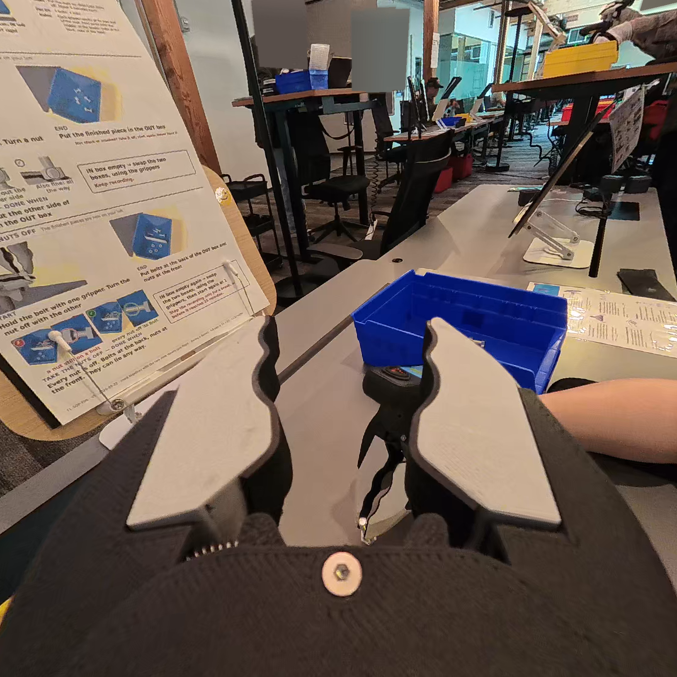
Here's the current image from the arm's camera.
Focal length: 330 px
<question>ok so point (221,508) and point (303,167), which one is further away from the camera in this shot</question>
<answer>point (303,167)</answer>
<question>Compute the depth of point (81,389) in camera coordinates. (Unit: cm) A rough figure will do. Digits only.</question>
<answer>36</answer>
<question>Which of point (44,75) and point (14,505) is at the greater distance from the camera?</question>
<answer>point (14,505)</answer>
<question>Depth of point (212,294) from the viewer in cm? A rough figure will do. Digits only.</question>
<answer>46</answer>
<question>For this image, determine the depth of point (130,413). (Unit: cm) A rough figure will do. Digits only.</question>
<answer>49</answer>
